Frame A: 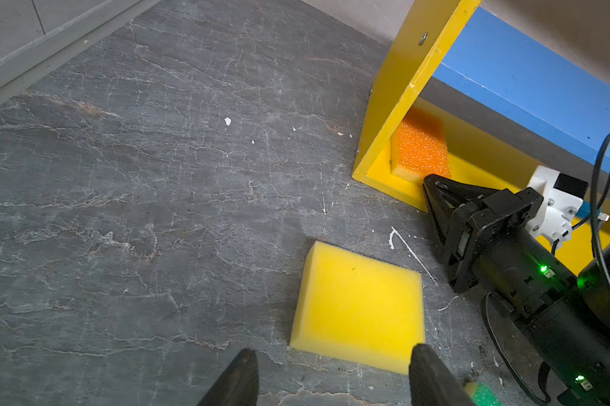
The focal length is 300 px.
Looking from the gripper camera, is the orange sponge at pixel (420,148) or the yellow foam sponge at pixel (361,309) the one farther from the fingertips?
The orange sponge
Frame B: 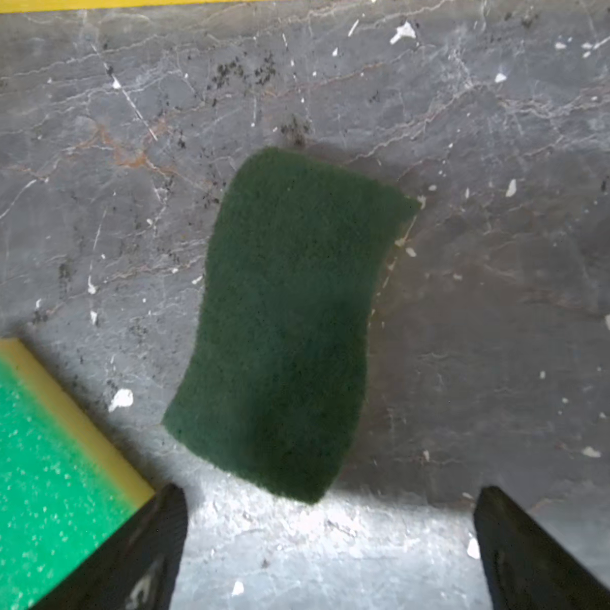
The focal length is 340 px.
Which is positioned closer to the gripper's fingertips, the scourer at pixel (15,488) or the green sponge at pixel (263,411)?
The green sponge
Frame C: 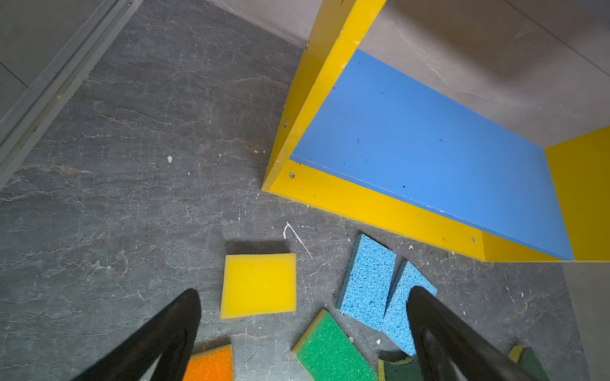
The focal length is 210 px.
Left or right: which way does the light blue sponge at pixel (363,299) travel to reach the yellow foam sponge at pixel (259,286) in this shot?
Left
